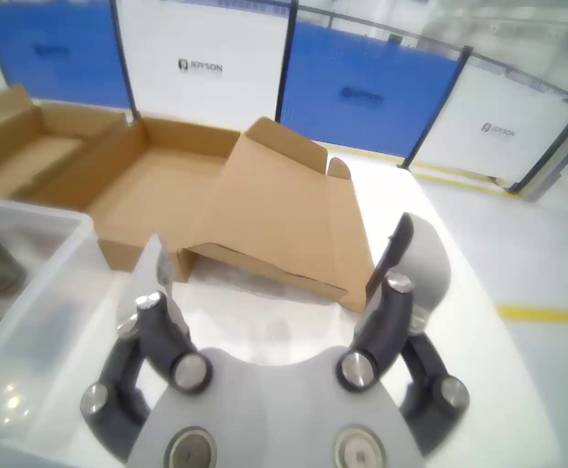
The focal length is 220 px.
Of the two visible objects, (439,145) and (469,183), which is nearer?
(439,145)

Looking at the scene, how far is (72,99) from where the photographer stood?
2.08 m

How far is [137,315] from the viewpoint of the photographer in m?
0.08

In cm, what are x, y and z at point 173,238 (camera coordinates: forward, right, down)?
(32.4, -16.8, 0.8)

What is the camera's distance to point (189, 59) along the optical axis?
6.063 feet

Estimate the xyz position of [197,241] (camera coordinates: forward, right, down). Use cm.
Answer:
(25.1, -10.2, 0.9)

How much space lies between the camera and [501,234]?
2.02 m

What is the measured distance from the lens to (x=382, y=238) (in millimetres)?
406

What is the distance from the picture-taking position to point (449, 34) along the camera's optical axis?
166.3 cm

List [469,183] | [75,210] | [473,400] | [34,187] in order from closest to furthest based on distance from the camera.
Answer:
1. [473,400]
2. [34,187]
3. [75,210]
4. [469,183]

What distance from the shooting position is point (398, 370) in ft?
0.85

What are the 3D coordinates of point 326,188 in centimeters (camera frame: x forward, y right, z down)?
(46.5, 8.6, -9.6)

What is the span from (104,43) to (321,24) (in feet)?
6.43

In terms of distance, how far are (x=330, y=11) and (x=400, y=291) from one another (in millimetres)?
2383

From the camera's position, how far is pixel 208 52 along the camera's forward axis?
5.928 feet

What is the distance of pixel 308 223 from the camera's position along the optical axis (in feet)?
1.20

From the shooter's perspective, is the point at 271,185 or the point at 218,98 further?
the point at 218,98

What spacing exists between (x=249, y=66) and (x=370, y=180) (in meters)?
2.01

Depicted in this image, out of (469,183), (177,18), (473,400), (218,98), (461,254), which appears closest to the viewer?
(473,400)

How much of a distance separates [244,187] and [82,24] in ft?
9.17

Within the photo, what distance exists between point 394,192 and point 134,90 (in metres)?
2.71

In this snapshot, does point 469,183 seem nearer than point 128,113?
No

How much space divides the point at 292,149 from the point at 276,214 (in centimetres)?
19.9
